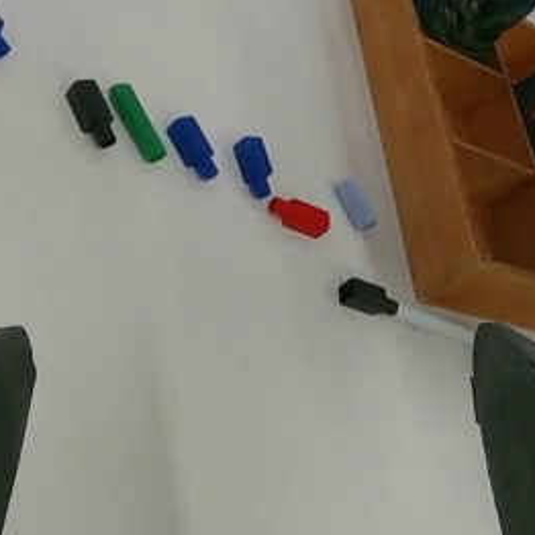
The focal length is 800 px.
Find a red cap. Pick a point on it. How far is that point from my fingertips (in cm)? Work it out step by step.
Where the fingertips would meet: at (248, 342), depth ≈ 14.9 cm
Red cap: at (305, 219), depth ≈ 42.4 cm
Ahead = object depth - fingertip depth = 42.4 - 14.9 = 27.5 cm
Right of the fingertips ≈ 2.6 cm
Down from the fingertips ≈ -3.0 cm
Straight-line distance = sqrt(ahead^2 + right^2 + down^2) = sqrt(27.5^2 + 2.6^2 + (-3.0)^2) = 27.8 cm
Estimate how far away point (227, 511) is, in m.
0.322
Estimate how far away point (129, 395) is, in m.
0.323
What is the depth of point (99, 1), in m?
0.429
